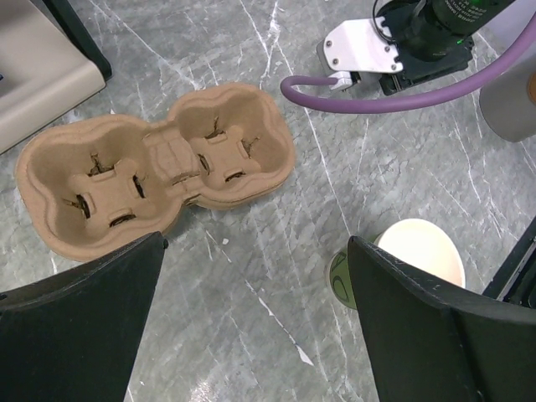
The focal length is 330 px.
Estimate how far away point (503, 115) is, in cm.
47.4
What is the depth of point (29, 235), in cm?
28.0
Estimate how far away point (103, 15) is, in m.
0.35
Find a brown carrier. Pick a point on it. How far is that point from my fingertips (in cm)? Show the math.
Where the fingertips would meet: at (253, 242), depth ≈ 14.9 cm
Brown carrier: at (159, 172), depth ≈ 26.0 cm
Forward = object depth - fingertip depth = 26.0 - 14.9 = 11.1 cm
Right of the fingertips ≈ -7.9 cm
Down from the fingertips ≈ -4.2 cm
Straight-line distance = √(forward² + right² + down²) = √(11.1² + (-7.9)² + (-4.2)²) = 14.3 cm
